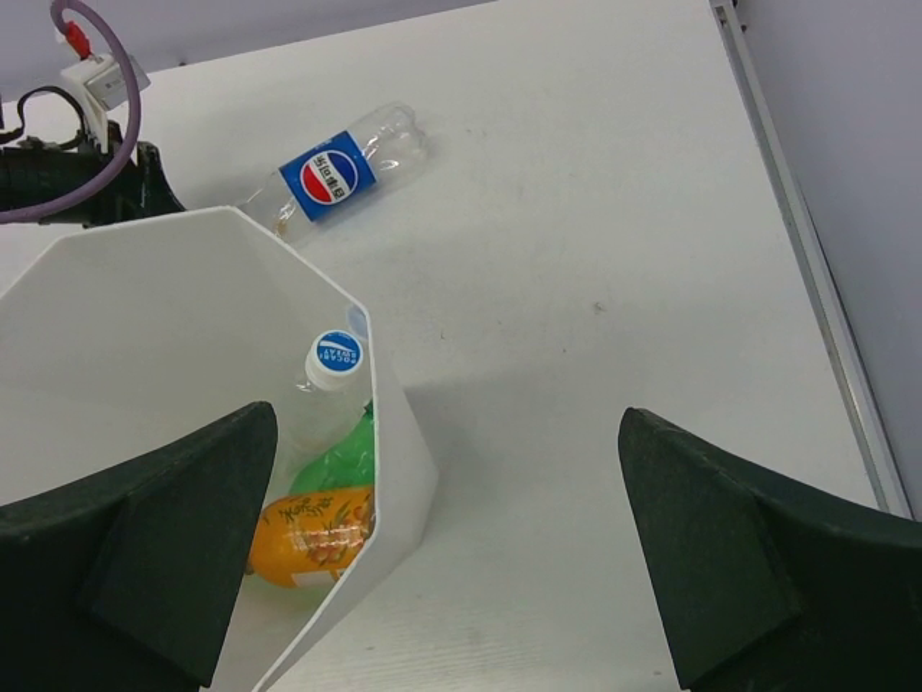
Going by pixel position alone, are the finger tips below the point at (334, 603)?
no

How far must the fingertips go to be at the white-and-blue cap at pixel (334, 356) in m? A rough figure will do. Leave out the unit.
0.18

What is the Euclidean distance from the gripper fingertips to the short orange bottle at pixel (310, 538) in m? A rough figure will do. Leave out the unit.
0.26

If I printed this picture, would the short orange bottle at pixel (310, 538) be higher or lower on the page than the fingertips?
lower

